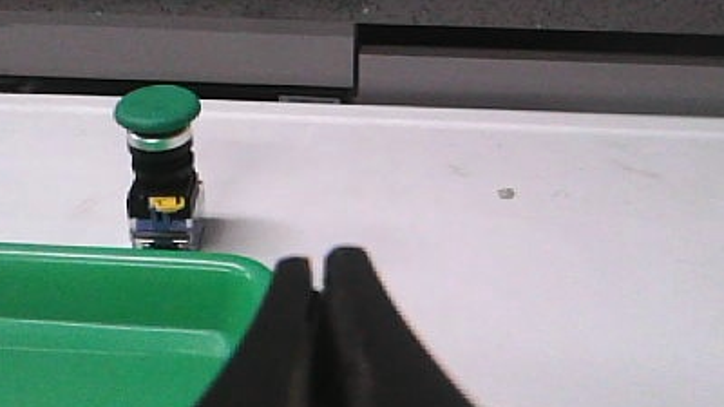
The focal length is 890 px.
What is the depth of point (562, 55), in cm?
53.6
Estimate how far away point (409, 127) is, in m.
0.531
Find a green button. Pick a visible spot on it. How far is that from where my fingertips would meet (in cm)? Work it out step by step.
Where the fingertips would meet: at (335, 321), depth ≈ 11.7 cm
Green button: at (151, 111), depth ≈ 39.4 cm
Forward = object depth - fingertip depth = 39.4 - 11.7 = 27.7 cm
Right of the fingertips ≈ -7.5 cm
Down from the fingertips ≈ -1.7 cm
Total distance = √(forward² + right² + down²) = √(27.7² + (-7.5)² + (-1.7)²) = 28.7 cm
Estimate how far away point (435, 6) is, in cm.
51.2
